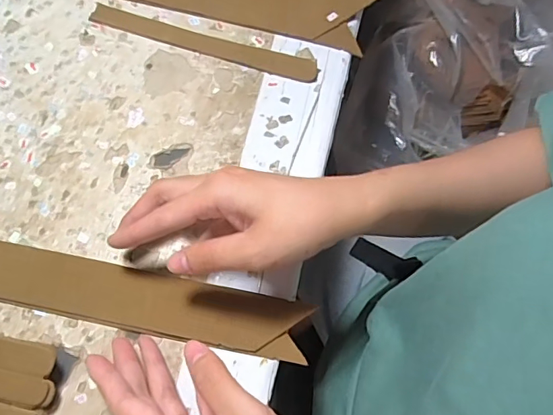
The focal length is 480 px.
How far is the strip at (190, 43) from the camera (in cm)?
39.3
